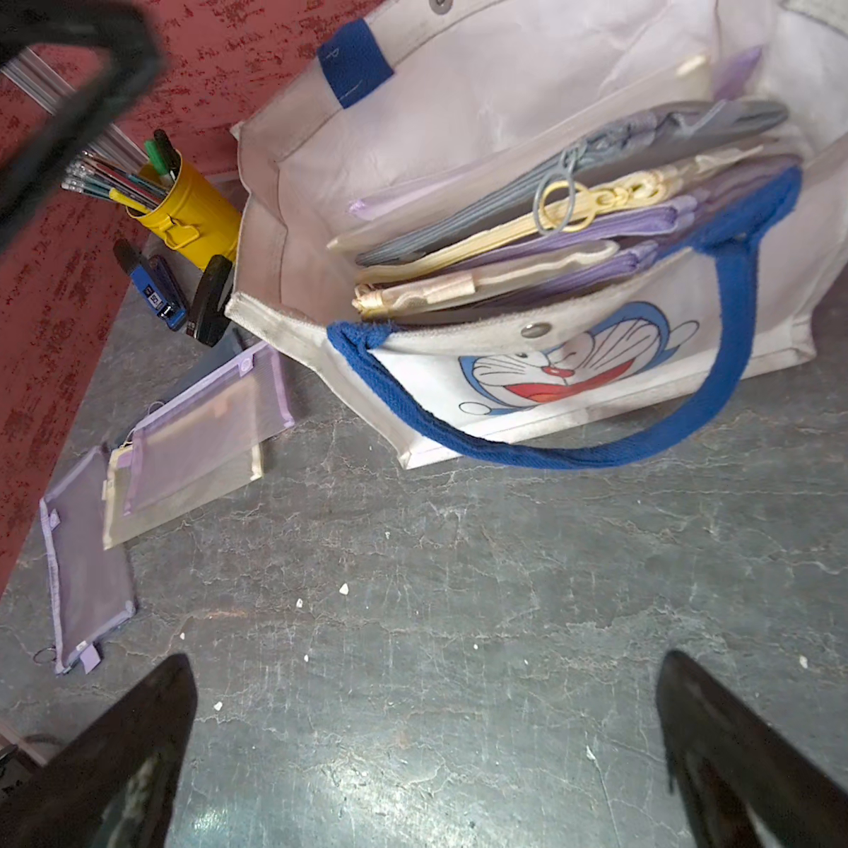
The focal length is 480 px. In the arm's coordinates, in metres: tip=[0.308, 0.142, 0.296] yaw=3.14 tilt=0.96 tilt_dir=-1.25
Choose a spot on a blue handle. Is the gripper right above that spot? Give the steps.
Blue handle: at (729, 237)
Spot straight below the gripper: (589, 660)
Gap right in the image ≈ 0.089 m
Gap up in the image ≈ 0.123 m
Image right, in the arm's axes = (cos(yaw), sin(yaw)) = (cos(3.14), sin(3.14)) = (-1.000, 0.002)
Image up, in the arm's axes = (-sin(yaw), cos(yaw)) = (-0.002, -1.000)
Move = gap right × image right + gap up × image up = 0.089 × (-1.000, 0.002) + 0.123 × (-0.002, -1.000) = (-0.089, -0.123) m
New position = tip + move = (0.308, 0.142) + (-0.089, -0.123) = (0.219, 0.019) m
Distance to move = √((-0.089)² + (-0.123)²) = 0.152 m
Lined up (within 0.02 m)? 0.152 ≥ 0.02, so no
